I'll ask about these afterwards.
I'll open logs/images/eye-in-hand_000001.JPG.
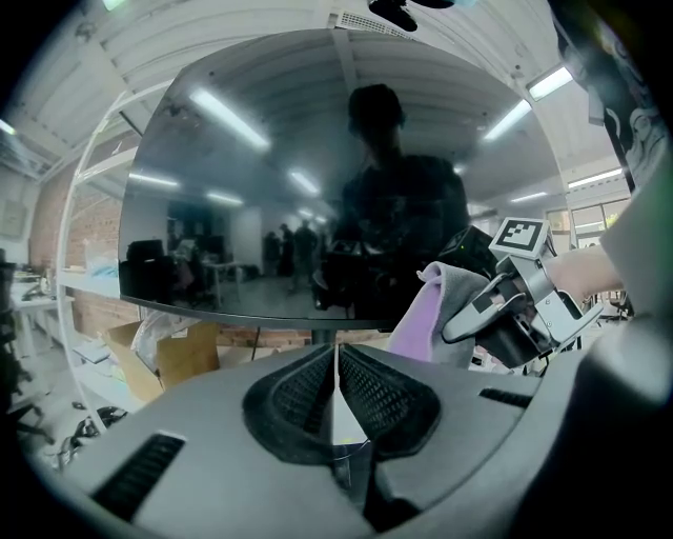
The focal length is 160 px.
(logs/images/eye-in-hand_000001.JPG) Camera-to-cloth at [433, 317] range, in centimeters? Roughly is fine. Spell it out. Sixteen centimetres.
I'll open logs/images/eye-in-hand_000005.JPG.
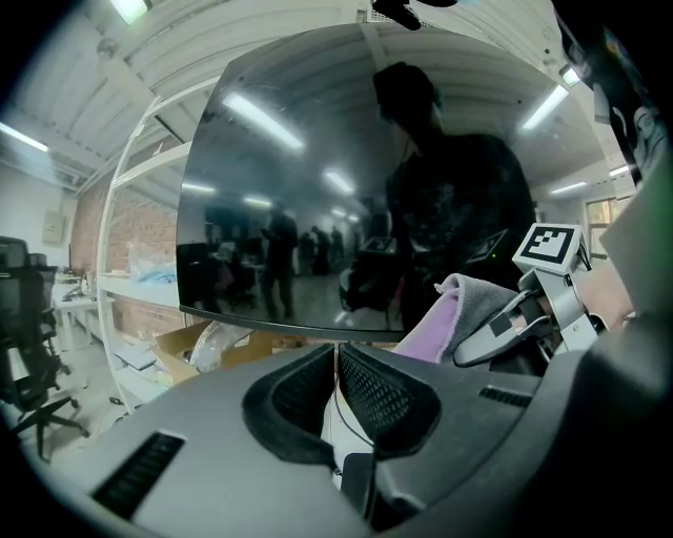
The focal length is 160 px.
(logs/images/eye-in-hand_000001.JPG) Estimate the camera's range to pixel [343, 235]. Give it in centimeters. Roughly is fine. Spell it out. Twenty-one centimetres.
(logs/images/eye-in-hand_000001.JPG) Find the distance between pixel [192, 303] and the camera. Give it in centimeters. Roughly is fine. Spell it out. Twenty-one centimetres.
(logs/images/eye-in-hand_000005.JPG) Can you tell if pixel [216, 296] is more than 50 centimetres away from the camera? No.
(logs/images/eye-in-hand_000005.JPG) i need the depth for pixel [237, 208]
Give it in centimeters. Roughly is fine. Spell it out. Twenty-one centimetres.
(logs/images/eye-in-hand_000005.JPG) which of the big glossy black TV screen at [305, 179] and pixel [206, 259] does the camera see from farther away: Pixel [206, 259].
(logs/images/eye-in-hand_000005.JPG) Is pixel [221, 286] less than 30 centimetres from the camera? Yes.
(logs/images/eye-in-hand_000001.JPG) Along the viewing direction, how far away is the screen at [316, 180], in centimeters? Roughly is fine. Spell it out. Twenty centimetres.
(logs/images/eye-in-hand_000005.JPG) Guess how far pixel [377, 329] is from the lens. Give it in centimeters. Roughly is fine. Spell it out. Nineteen centimetres.
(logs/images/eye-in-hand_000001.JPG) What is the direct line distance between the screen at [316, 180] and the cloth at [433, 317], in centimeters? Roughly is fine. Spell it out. Twenty-three centimetres.
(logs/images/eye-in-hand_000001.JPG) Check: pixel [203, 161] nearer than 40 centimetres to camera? Yes.
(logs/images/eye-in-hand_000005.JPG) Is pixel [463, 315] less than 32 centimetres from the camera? Yes.
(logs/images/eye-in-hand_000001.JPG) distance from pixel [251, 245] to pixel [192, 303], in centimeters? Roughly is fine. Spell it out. Fifteen centimetres.
